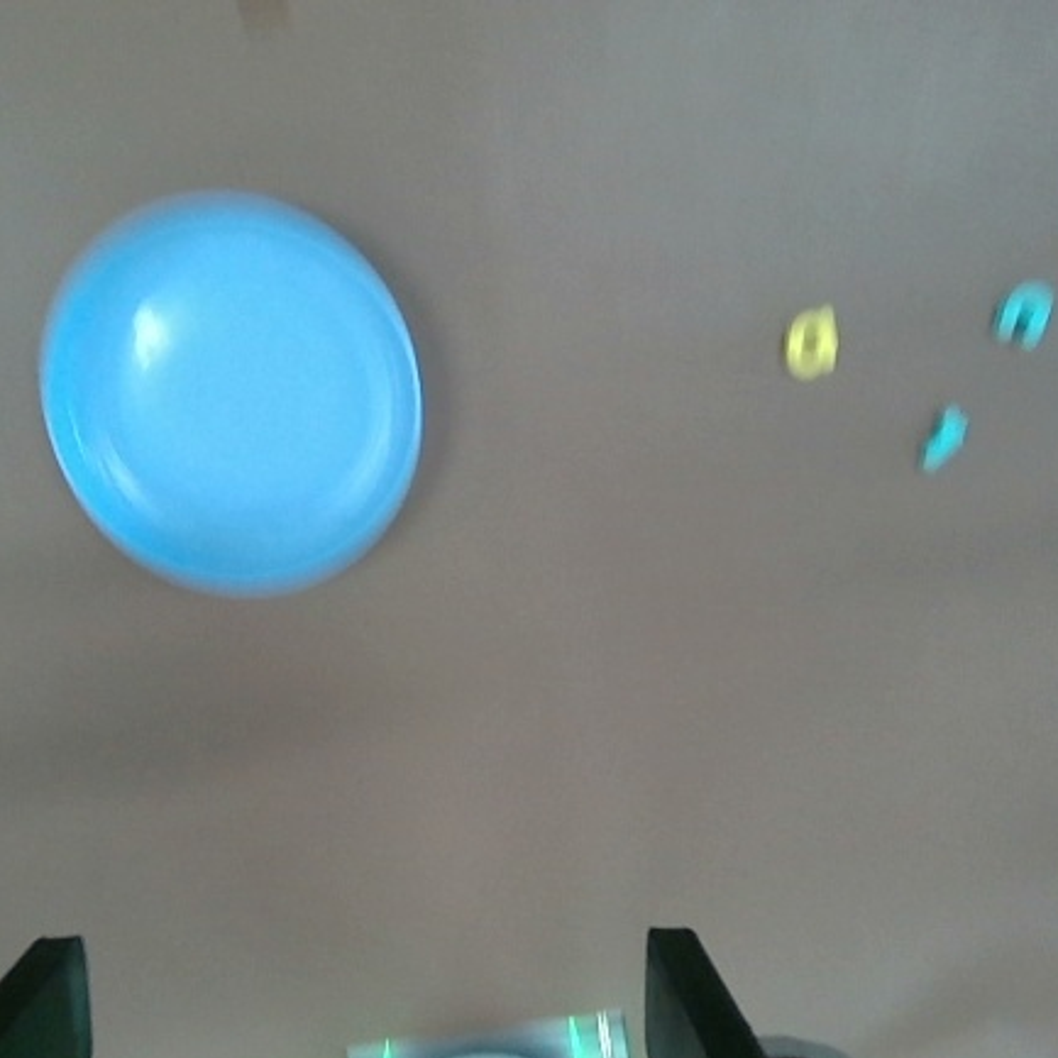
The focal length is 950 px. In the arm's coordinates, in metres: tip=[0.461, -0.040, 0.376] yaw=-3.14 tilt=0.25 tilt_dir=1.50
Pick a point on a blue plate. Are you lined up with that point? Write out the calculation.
Blue plate: at (226, 365)
Where the gripper would land: (425, 482)
Error right in the image ≈ -0.104 m
Error up in the image ≈ 0.066 m
Image right, in the arm's axes = (cos(yaw), sin(yaw)) = (cos(-3.14), sin(-3.14)) = (-1.000, -0.002)
Image up, in the arm's axes = (-sin(yaw), cos(yaw)) = (0.002, -1.000)
Move = error right × image right + error up × image up = -0.104 × (-1.000, -0.002) + 0.066 × (0.002, -1.000) = (0.104, -0.066) m
Goal = tip + move = (0.461, -0.040) + (0.104, -0.066) = (0.565, -0.106) m
Length of the move = √(0.104² + (-0.066)²) = 0.123 m
Lined up (within 0.02 m)? 0.123 ≥ 0.02, so no
